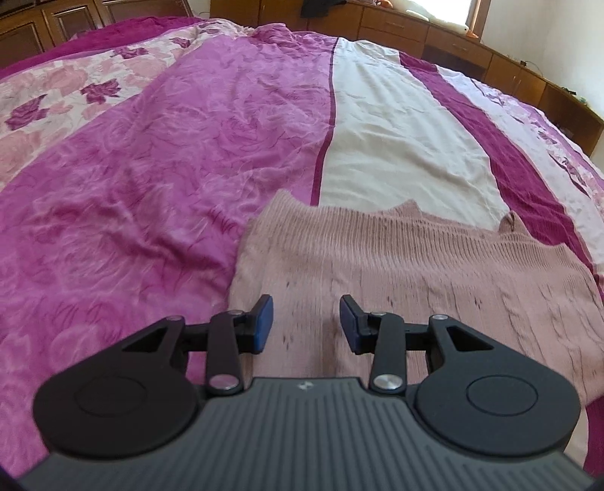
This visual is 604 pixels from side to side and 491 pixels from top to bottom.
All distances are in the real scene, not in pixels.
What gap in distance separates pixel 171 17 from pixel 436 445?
1.46 meters

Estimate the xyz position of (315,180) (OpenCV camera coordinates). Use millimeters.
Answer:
(11, -59, 315)

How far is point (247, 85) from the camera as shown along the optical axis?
48.4 centimetres

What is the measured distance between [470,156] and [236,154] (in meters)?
0.38

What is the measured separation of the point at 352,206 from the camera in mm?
294

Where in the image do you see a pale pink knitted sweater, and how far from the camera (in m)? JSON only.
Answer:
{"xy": [396, 264], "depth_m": 0.233}

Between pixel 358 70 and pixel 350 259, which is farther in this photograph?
pixel 358 70

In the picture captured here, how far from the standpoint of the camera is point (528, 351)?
0.527 feet

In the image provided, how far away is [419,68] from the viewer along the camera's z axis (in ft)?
3.18

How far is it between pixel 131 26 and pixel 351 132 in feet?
3.04

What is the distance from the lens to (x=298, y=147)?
33.5 cm

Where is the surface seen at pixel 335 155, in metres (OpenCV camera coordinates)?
(0.036, -0.097, 0.341)

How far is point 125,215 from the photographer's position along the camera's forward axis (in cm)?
21.8

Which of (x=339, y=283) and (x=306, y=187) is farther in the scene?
(x=306, y=187)

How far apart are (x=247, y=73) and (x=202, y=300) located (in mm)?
523

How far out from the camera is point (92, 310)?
6.27 inches

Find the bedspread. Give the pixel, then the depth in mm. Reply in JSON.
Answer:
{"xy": [170, 151], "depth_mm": 284}

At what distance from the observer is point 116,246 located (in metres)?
0.20

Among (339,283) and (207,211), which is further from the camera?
(207,211)
